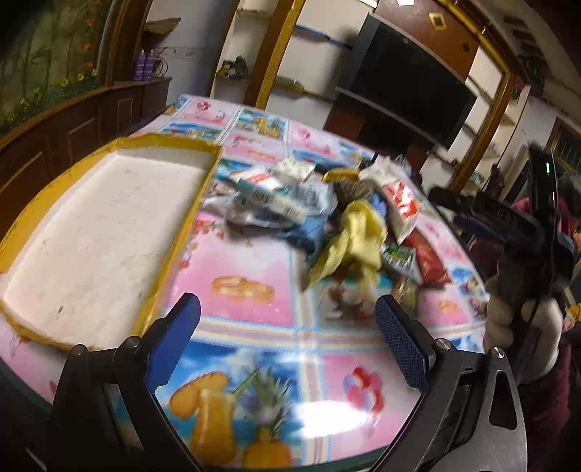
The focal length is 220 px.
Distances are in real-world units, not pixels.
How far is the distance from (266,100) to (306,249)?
4.922ft

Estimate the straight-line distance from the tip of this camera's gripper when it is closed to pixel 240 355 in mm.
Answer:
63

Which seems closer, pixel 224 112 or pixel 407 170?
pixel 224 112

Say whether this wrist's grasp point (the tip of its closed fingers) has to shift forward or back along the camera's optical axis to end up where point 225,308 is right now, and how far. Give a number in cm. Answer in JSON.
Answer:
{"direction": "forward", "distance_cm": 3.9}

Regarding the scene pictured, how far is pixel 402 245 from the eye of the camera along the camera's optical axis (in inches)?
11.82

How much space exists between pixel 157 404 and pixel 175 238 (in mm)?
178

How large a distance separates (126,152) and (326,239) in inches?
12.88

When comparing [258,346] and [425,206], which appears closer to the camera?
[258,346]

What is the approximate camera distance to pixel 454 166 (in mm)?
1818

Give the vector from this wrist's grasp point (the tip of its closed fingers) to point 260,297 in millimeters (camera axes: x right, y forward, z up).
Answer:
(-23, 58, -17)

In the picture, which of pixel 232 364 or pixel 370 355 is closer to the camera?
pixel 232 364

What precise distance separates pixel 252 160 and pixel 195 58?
1.520 metres

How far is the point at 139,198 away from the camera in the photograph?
221 mm

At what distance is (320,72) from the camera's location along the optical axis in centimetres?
129.4

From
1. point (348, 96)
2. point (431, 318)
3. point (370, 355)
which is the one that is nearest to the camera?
point (370, 355)

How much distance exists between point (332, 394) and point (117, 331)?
16.5cm

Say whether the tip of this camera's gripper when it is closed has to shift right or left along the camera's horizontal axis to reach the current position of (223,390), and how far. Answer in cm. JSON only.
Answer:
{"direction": "left", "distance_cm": 4.3}

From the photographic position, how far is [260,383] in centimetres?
13.2

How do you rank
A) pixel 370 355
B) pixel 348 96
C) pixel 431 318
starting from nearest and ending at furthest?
pixel 370 355 < pixel 431 318 < pixel 348 96

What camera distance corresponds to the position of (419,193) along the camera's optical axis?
608mm

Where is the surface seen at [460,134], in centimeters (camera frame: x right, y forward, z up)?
(175.1, 158.7, 104.1)

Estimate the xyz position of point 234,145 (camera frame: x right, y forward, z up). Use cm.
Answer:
(-10.5, 40.6, 18.1)

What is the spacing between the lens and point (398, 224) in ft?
0.960

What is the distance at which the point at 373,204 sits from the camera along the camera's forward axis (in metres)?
0.293

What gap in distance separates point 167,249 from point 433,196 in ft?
0.830

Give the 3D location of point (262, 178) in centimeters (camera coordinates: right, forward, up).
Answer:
(-3.7, 31.4, 8.5)

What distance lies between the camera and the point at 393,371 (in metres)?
0.163
